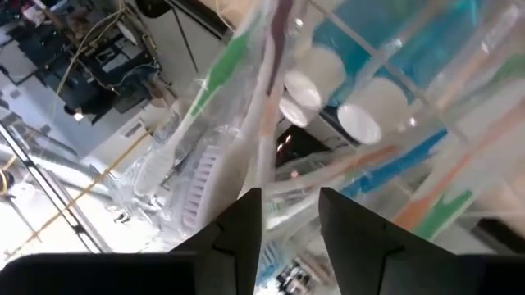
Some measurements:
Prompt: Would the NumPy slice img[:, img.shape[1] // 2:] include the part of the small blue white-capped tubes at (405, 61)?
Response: yes

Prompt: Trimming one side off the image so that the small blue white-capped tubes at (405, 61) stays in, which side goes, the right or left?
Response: left

